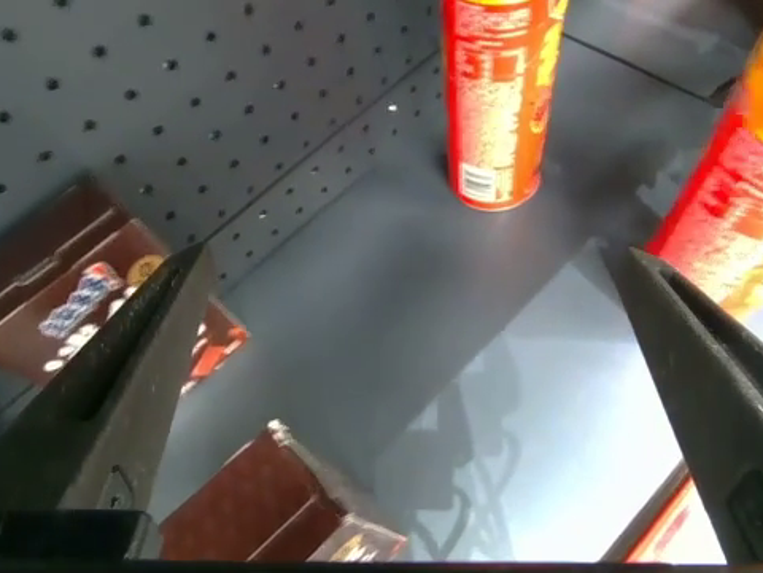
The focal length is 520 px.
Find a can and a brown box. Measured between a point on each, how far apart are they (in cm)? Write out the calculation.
Can: pixel (503, 32), depth ≈ 24.5 cm
Brown box: pixel (275, 510), depth ≈ 16.2 cm
Difference in the image plane ≈ 21.2 cm
Depth difference = 24.5 − 16.2 = 8.3 cm
Distance = √(difference in the image plane² + depth difference²) = √(21.2² + 8.3²) = 22.8 cm
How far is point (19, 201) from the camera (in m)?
0.241
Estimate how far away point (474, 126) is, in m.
0.308
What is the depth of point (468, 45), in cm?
25.9
